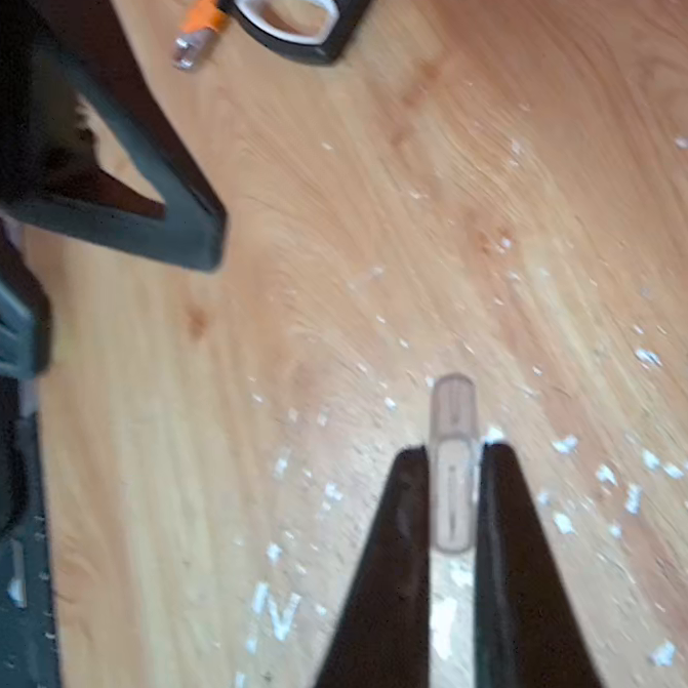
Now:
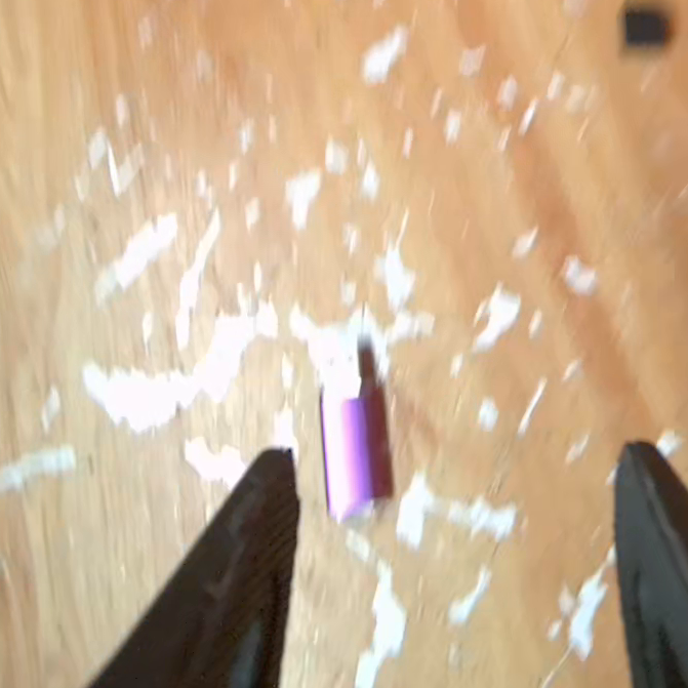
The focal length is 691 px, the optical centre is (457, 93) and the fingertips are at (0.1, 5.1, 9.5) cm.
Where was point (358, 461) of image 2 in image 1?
out of view
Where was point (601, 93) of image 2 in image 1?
out of view
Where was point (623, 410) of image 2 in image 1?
out of view
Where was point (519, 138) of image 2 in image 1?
[630, 530]
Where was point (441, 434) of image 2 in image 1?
out of view
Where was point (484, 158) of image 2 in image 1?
[600, 558]
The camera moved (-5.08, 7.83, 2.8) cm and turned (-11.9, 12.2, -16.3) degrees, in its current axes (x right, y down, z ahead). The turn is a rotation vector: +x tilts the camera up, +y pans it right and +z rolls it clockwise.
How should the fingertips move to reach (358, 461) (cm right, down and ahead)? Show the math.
In image 1: out of view, so can't triangulate
Depth ≈ 21.8 cm
Right of the camera ≈ -3.1 cm
Down from the camera ≈ 10.8 cm
From the fingertips = (right, down, depth) - fingertips = (-3.1, 10.8, 21.8) - (0.1, 5.1, 9.5) = (-3.2, 5.7, 12.3) cm
Is that point where the fingertips would close? no
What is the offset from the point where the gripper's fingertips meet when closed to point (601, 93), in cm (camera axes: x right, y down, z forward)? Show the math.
In image 1: out of view, so can't triangulate
Depth ≈ 24.5 cm
Right of the camera = (x - centre x) · depth / focal length = (601 - 457) · 24.5 / 691 = 5.1 cm
Down from the camera = (y - centre y) · depth / focal length = (93 - 93) · 24.5 / 691 = 0.0 cm
From the fingertips = (right, down, depth) - fingertips = (5.1, 0.0, 24.5) - (0.1, 5.1, 9.5) = (5.0, -5.1, 15.0) cm
Is that point where the fingertips would close? no
